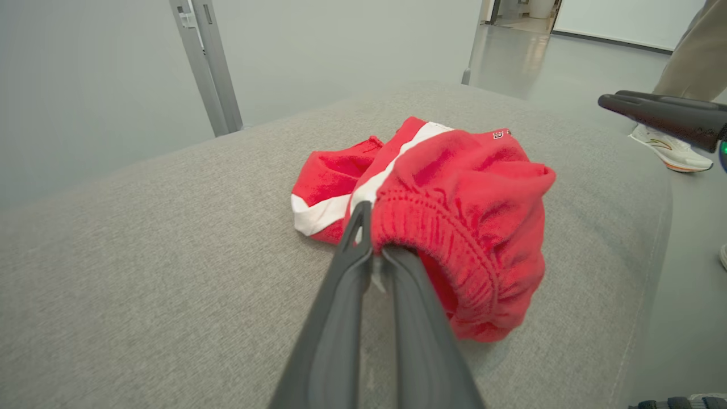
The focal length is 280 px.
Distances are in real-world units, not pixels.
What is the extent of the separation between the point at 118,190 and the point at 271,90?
499 millimetres

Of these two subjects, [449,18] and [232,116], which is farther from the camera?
[449,18]

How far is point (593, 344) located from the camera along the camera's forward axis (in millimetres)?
178

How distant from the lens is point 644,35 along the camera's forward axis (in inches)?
106.50

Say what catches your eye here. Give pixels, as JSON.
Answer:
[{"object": "garment", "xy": [454, 199]}]

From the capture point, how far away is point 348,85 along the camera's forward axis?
2.761 feet

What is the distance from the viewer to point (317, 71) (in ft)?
2.475

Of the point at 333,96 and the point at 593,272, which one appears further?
the point at 333,96

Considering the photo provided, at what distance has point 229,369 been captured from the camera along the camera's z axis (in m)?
0.148

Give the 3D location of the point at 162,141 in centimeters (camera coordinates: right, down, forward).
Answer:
(-42.8, -11.7, 58.4)

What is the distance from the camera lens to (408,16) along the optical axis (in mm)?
861

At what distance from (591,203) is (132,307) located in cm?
40.6

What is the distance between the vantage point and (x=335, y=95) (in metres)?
0.830

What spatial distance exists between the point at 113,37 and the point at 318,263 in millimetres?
577

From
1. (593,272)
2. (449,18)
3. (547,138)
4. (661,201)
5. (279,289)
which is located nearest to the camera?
(279,289)

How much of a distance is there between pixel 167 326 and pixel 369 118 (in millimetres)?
342

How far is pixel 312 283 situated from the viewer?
189 mm

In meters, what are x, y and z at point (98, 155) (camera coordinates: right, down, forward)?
(-0.514, -0.078, 0.520)
